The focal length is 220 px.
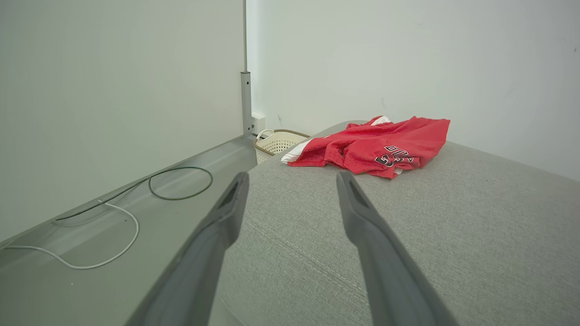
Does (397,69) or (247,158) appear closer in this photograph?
(397,69)

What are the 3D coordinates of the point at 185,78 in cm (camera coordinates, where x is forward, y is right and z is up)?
(69.7, -33.9, 30.5)

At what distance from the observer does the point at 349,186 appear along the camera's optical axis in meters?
0.092

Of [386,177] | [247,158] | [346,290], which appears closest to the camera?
[346,290]

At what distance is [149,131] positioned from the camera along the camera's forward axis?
650mm

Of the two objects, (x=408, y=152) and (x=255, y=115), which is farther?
(x=255, y=115)

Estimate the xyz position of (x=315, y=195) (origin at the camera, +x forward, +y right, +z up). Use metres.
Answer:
(0.302, 0.036, -0.032)

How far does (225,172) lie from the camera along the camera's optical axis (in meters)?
0.872

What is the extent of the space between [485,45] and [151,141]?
0.949 meters

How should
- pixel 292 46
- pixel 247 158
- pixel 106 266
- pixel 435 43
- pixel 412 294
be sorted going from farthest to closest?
1. pixel 247 158
2. pixel 292 46
3. pixel 435 43
4. pixel 106 266
5. pixel 412 294

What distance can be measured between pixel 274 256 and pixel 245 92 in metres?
0.826

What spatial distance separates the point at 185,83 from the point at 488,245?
820 millimetres

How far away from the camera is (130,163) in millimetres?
626

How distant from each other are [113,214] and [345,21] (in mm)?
927

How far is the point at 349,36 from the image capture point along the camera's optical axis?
69.3 centimetres

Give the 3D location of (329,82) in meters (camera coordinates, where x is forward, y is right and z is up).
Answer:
(0.786, 0.143, 0.326)

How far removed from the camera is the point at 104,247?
52.1 centimetres

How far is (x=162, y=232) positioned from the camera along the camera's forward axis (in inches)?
22.66

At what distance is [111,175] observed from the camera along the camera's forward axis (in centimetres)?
59.2

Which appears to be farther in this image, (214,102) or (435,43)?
(214,102)

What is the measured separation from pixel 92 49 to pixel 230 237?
0.672 m

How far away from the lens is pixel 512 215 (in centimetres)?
25.5

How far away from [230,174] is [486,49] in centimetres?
86.7
